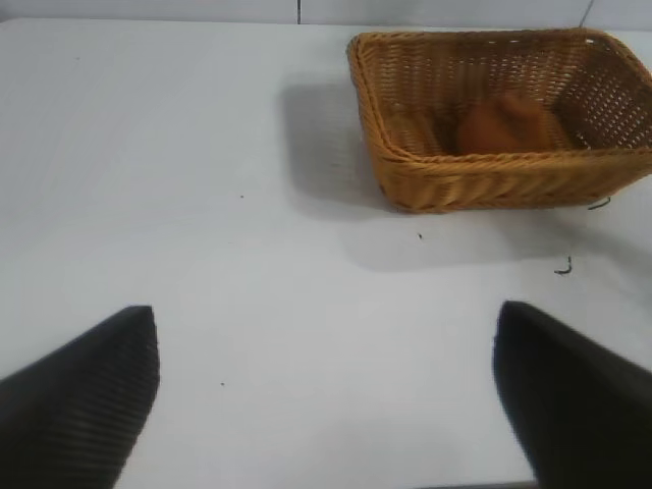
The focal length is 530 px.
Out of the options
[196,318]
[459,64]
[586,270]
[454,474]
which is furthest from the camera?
[459,64]

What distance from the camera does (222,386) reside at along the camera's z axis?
0.368m

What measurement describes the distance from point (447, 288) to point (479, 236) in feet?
0.217

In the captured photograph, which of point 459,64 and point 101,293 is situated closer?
point 101,293

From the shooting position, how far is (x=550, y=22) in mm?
708

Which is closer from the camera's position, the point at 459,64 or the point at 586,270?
the point at 586,270

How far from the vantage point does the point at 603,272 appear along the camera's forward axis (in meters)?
0.452

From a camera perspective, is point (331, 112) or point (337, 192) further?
point (331, 112)

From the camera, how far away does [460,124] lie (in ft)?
1.692

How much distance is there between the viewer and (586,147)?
534 millimetres

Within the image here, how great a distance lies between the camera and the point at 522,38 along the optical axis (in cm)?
52.4

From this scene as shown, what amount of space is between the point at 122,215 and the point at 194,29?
30.7 cm

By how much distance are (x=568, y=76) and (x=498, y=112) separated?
0.115 meters

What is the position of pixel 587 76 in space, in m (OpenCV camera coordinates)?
(0.256, -0.155, 0.532)

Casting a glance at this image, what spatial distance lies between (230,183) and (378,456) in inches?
10.64

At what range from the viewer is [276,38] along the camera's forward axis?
65.4cm

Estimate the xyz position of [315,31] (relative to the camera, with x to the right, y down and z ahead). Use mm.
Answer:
(-22, -254, 672)

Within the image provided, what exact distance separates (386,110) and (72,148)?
12.28 inches

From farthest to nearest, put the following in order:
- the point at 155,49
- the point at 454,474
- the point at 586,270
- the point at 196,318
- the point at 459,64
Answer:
1. the point at 155,49
2. the point at 459,64
3. the point at 586,270
4. the point at 196,318
5. the point at 454,474

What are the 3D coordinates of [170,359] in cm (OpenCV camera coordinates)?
(-11.6, 9.2, 37.9)

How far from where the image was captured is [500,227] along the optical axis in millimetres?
474

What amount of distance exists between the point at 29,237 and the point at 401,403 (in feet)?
1.072

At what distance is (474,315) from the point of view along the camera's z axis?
417 millimetres
